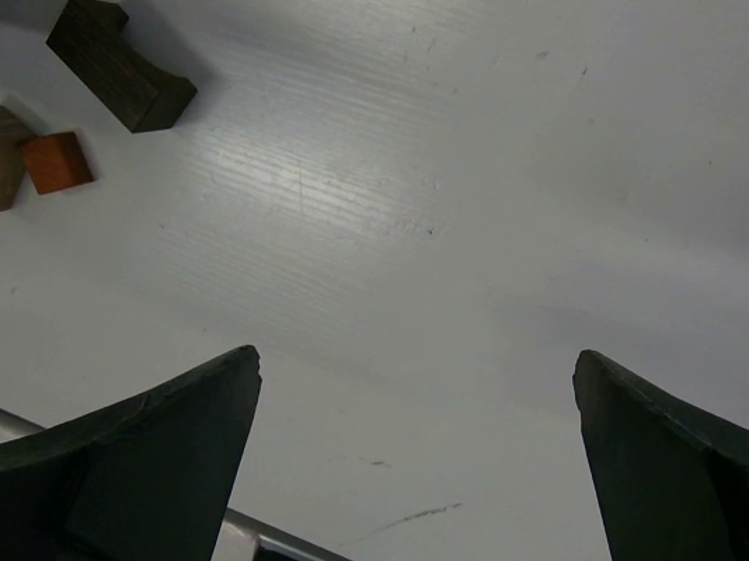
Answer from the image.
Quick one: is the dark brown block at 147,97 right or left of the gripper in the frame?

left

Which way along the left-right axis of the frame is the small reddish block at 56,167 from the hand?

left

